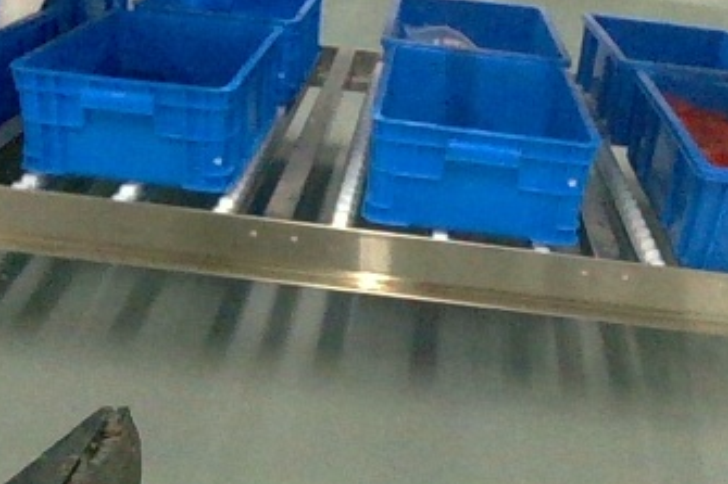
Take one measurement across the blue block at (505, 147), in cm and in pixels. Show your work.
Physical size ≈ 30.9 cm
Endpoints: (373, 132), (593, 157)
Size in pixels = √((593 - 373)² + (157 - 132)²) = 221 px
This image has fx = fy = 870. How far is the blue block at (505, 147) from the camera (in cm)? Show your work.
Distance from the camera = focal length · physical size / size in pixels = 870 · 30.9 / 221 = 121.6 cm
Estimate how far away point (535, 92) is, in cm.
161.0
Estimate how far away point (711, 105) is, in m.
1.62
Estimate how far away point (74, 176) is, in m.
1.34
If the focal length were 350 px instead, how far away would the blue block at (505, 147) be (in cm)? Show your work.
Distance from the camera = focal length · physical size / size in pixels = 350 · 30.9 / 221 = 48.9 cm
